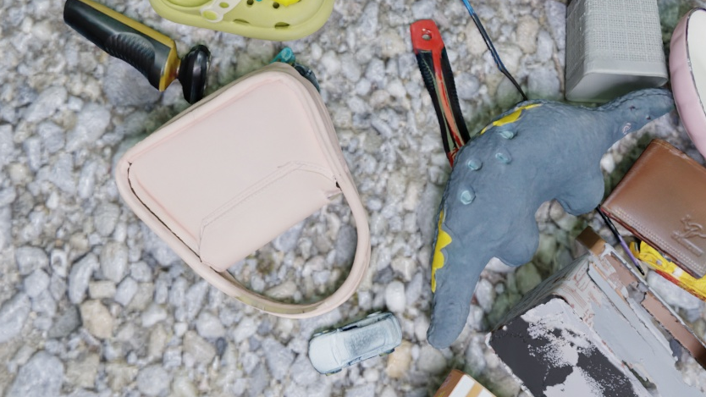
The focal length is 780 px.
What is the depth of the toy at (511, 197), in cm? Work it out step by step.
Opposite edges: (427, 335), (673, 101)
Actual size ≈ 33.4 cm
Size in pixels = √((673 − 427)² + (335 − 101)²) = 340 px
Depth = focal length × actual size / size in pixels = 780 × 33.4 / 340 = 76.6 cm
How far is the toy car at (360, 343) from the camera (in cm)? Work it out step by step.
Opposite edges: (309, 359), (400, 326)
Actual size ≈ 9.3 cm
Size in pixels = √((400 − 309)² + (359 − 326)²) = 97 px
Depth = focal length × actual size / size in pixels = 780 × 9.3 / 97 = 74.8 cm
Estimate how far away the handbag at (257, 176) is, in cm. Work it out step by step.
Opposite edges: (196, 103), (329, 311)
Actual size ≈ 23.3 cm
Size in pixels = √((329 − 196)² + (311 − 103)²) = 247 px
Depth = focal length × actual size / size in pixels = 780 × 23.3 / 247 = 73.6 cm
